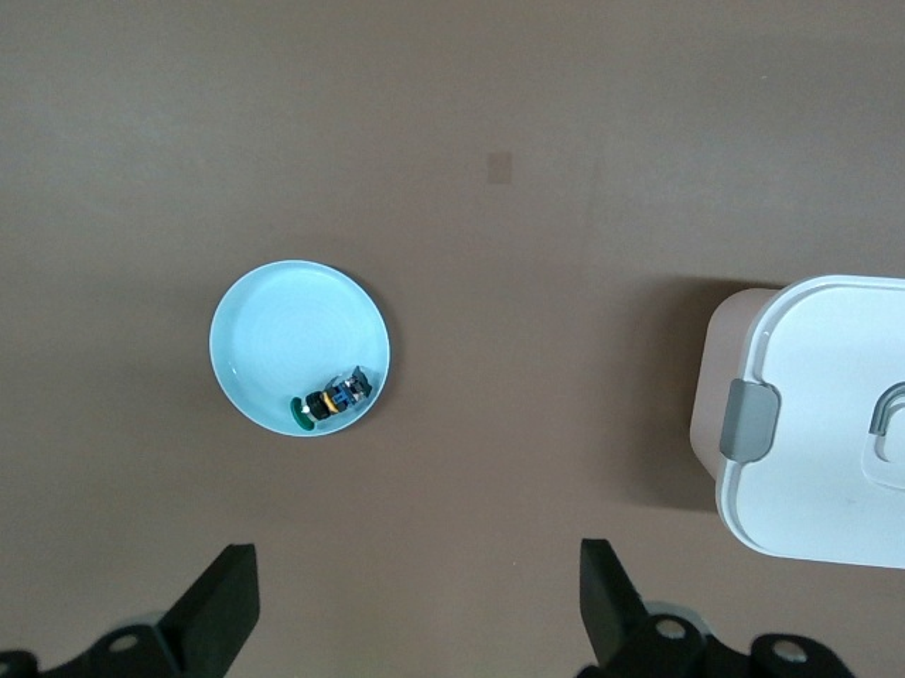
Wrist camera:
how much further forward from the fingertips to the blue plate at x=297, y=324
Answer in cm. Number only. 41.4
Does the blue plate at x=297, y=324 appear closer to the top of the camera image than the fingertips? yes
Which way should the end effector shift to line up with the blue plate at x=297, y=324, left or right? left
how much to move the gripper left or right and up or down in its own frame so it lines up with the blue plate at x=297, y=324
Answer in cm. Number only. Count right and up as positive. (-15.7, 4.8)
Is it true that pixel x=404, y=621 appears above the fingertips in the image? no
